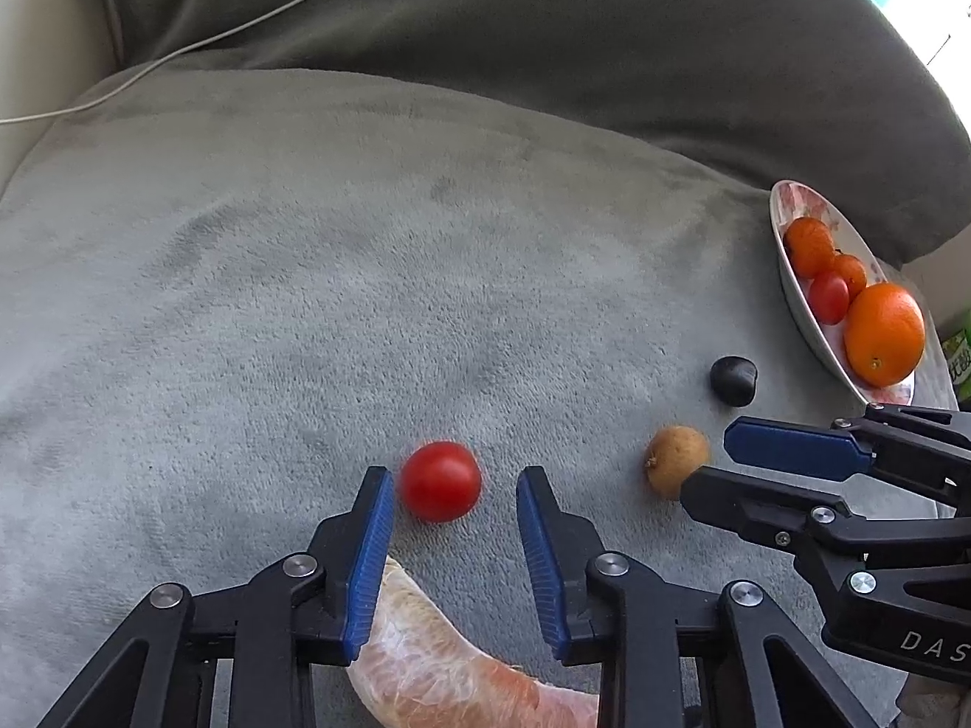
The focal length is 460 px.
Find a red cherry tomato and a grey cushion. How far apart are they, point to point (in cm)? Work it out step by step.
Red cherry tomato: at (441, 482), depth: about 12.8 cm
Grey cushion: at (244, 316), depth: about 14.9 cm
Difference across the image: about 8.8 cm
Depth difference = 14.9 - 12.8 = 2.1 cm
Straight-line distance = sqrt(difference across the image^2 + depth difference^2) = sqrt(8.8^2 + 2.1^2) = 9.0 cm
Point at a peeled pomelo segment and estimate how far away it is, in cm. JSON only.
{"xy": [465, 699], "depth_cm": 9.8}
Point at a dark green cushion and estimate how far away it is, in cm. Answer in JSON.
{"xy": [539, 21], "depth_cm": 20.7}
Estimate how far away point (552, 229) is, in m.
0.197
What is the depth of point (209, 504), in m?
0.122
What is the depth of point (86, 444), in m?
0.116
